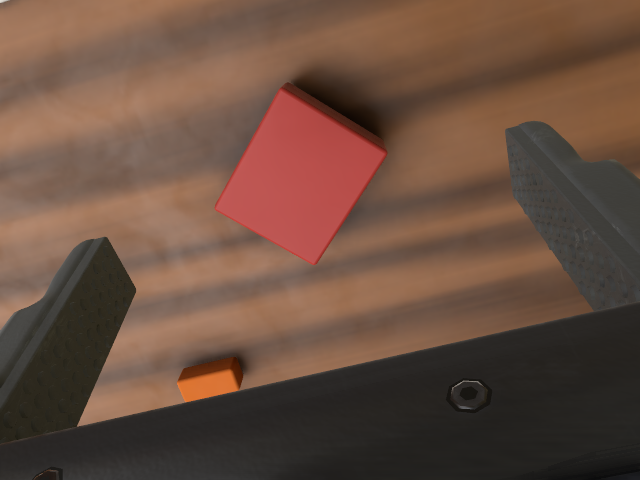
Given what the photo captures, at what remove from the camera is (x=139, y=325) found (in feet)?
1.126

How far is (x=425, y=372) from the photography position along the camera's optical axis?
0.212 ft

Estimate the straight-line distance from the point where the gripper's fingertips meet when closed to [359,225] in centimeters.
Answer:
16.2

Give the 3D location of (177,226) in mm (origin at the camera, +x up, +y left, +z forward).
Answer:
(8, 81, 320)

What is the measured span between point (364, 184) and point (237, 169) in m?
0.062

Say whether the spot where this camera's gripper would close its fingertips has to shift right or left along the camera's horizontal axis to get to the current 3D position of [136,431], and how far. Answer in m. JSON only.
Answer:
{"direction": "left", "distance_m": 0.019}

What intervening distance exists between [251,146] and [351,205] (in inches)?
2.22

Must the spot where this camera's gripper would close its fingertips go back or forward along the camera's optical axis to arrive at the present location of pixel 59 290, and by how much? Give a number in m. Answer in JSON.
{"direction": "back", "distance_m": 0.019}

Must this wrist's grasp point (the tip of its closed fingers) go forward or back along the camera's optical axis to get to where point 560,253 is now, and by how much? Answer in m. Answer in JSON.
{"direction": "back", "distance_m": 0.034}

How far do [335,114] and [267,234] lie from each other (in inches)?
2.72

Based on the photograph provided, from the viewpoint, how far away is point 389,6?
0.907 feet

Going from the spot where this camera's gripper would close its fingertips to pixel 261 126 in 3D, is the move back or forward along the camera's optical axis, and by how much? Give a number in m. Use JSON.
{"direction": "forward", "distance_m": 0.111}

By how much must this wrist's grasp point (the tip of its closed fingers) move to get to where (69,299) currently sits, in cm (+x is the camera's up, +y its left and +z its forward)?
(-2.1, 5.5, -2.3)

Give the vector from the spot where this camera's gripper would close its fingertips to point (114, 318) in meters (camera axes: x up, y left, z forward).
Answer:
(-0.028, 0.051, -0.005)

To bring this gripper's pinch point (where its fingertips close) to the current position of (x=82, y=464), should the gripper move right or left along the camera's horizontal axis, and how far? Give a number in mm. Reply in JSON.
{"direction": "left", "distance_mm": 25}

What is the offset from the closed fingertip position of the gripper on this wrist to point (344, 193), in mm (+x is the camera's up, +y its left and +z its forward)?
(16, -16, 121)

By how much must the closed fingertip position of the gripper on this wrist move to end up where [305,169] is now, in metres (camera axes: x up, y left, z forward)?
(0.027, 0.003, 0.118)

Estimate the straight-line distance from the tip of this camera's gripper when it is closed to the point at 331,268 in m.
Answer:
0.172

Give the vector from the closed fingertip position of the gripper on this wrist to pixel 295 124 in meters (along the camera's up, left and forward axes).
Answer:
(0.048, 0.008, 0.110)

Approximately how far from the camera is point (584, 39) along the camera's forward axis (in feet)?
0.914
